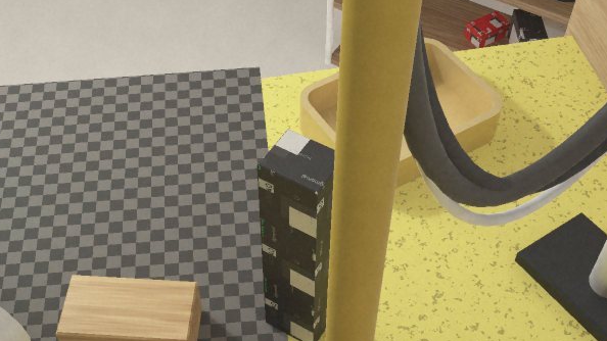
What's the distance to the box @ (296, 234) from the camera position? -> 53.1 cm
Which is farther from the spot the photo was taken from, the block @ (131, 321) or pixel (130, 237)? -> pixel (130, 237)
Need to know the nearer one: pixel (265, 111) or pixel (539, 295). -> pixel (539, 295)
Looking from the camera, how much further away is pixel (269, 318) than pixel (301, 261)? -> 8.3 cm
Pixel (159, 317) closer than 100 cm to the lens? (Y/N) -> Y
